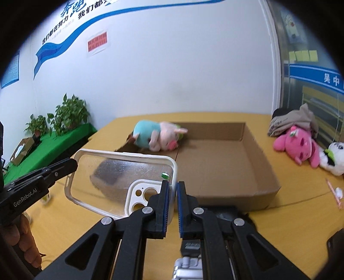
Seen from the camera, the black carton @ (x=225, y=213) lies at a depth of 21.5 centimeters.
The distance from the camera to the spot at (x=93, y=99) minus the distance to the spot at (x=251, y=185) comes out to 70.6 centimeters.
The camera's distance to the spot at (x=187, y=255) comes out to 17.3 centimeters.
